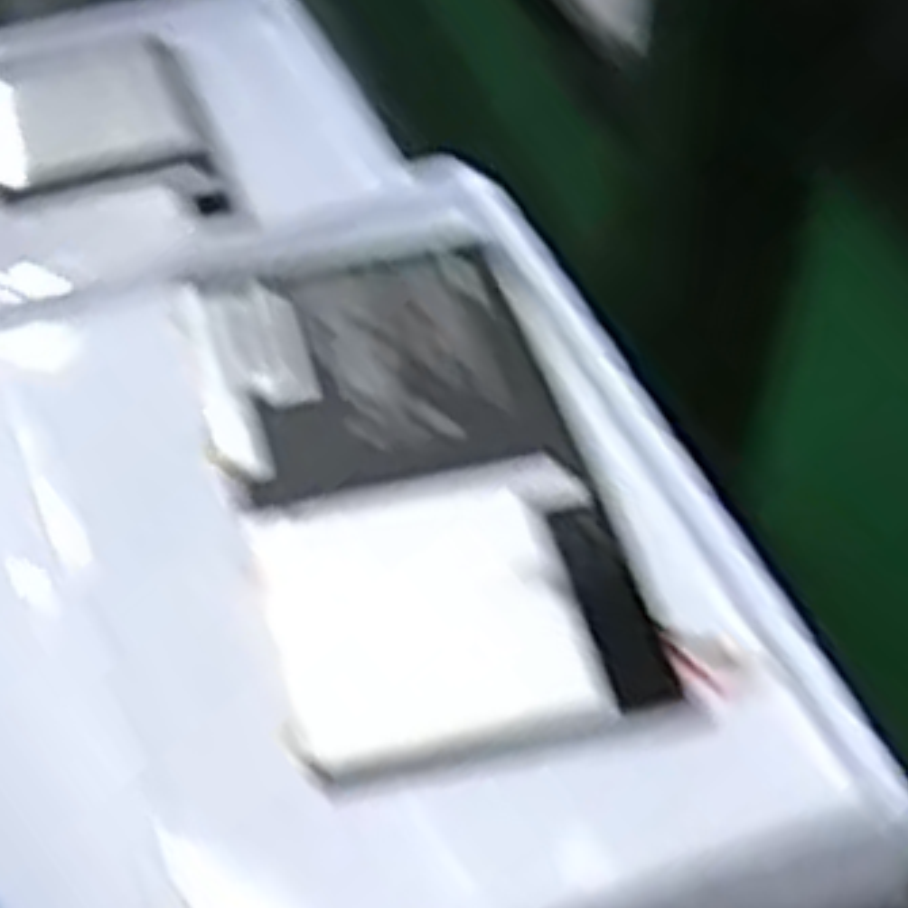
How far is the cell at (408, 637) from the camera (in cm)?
44.8
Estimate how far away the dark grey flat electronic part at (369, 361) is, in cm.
51.0
